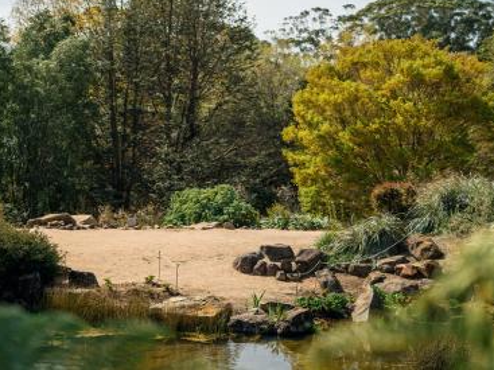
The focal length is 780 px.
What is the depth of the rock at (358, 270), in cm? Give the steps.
Edges: (347, 268), (371, 271)
Actual size ≈ 34.6 cm
Size in pixels = √((371 - 347)² + (271 - 268)²) = 24 px
Depth = focal length × actual size / size in pixels = 780 × 34.6 / 24 = 1124.5 cm
